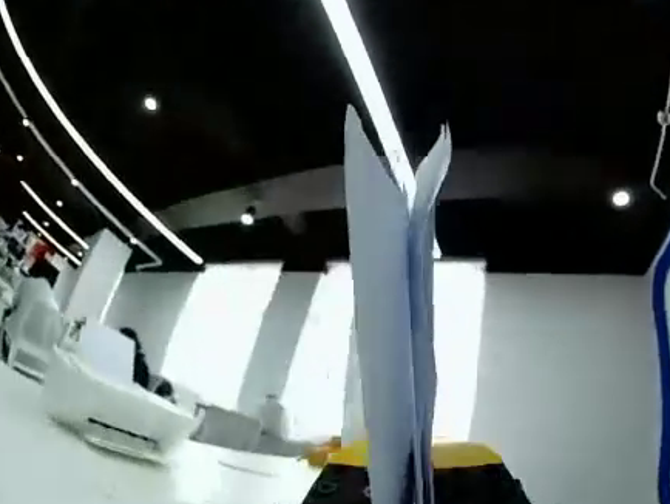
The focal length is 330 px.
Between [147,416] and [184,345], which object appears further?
[184,345]

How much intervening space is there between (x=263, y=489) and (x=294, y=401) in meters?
2.25

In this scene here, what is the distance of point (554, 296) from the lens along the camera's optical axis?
7.610ft

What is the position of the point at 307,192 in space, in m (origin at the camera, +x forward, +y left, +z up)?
(2.944, 0.257, 0.539)

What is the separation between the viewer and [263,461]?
1205 millimetres

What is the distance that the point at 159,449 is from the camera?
2.209 feet

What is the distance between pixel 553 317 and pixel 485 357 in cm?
69.0

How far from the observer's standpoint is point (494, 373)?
2.20 metres

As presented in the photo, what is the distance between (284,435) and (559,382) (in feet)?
7.14

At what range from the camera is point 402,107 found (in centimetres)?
198.5

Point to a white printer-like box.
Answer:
[116, 412]

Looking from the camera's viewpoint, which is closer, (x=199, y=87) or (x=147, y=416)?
(x=147, y=416)

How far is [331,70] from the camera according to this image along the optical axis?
1.98 metres

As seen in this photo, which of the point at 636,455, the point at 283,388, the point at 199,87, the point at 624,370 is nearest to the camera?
the point at 636,455

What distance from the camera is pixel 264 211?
3357mm

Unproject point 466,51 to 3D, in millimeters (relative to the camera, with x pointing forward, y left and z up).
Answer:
(1517, -683, 1185)

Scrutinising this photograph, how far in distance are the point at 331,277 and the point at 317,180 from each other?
1229 mm

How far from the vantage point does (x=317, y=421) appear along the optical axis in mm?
2647
